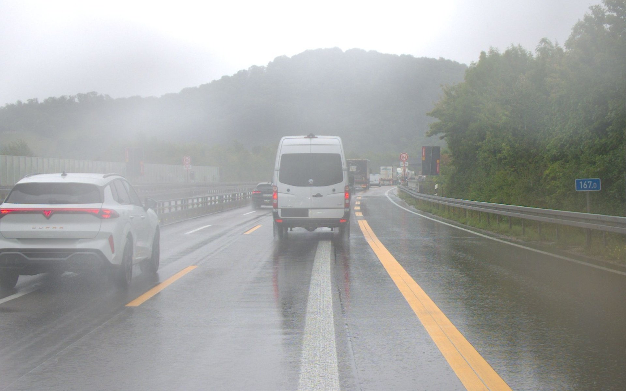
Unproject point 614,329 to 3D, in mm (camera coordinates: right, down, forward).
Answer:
(6429, 2900, 23664)

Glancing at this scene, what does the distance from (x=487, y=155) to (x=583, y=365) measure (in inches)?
1761

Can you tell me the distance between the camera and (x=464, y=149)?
79913mm

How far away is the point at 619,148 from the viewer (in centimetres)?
3497

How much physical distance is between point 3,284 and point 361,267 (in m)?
14.3

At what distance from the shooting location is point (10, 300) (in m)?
13.9

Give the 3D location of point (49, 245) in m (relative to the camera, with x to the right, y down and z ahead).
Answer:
(-3.25, 0.66, 13.88)

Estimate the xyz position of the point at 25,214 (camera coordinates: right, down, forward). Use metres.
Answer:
(-3.57, 0.28, 13.99)

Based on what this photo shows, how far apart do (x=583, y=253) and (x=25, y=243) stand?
13112 mm

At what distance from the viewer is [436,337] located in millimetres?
10690

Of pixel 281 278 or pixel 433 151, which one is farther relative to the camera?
pixel 433 151

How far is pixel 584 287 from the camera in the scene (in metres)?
23.5

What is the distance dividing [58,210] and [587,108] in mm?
27448

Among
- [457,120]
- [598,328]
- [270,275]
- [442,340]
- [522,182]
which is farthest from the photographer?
[457,120]

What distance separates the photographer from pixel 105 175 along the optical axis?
46.2 ft

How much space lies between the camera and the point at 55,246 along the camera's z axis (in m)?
13.8

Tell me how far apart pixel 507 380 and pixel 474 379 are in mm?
250

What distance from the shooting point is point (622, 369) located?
23.2 metres

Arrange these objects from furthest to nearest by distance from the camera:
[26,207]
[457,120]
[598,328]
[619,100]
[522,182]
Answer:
1. [457,120]
2. [522,182]
3. [619,100]
4. [598,328]
5. [26,207]

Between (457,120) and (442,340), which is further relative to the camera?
(457,120)

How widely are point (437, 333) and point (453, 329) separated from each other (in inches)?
14.9

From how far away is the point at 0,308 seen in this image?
549 inches

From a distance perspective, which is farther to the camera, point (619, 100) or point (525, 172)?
point (525, 172)
